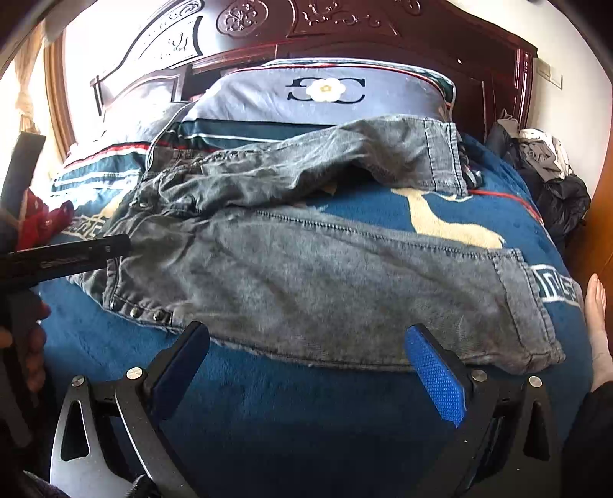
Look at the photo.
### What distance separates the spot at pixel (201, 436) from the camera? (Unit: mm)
116 millimeters.

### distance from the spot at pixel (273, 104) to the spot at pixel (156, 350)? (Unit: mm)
492 millimeters.

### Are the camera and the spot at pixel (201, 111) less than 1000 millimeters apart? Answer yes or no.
Yes.

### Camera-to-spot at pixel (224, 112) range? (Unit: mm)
437 millimeters.

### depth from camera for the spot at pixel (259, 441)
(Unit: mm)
118 millimeters.

